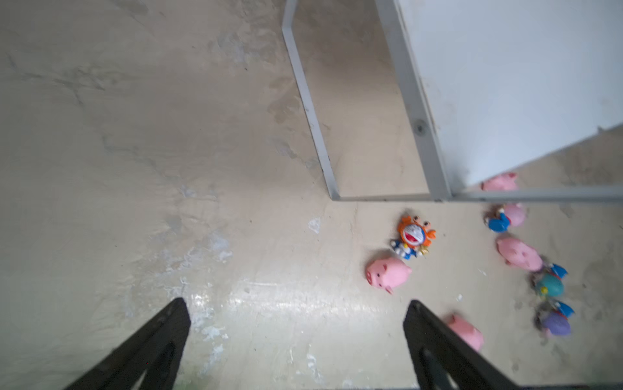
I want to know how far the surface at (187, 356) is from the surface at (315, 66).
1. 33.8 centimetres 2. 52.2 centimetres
1
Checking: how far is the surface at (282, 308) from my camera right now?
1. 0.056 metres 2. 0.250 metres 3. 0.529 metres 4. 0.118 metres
2
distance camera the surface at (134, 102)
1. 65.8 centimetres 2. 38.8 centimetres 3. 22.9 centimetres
3
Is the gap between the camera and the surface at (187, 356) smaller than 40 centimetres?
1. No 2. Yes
2
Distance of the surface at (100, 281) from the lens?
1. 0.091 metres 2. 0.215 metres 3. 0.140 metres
2
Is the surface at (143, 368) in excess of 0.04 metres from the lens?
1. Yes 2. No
1
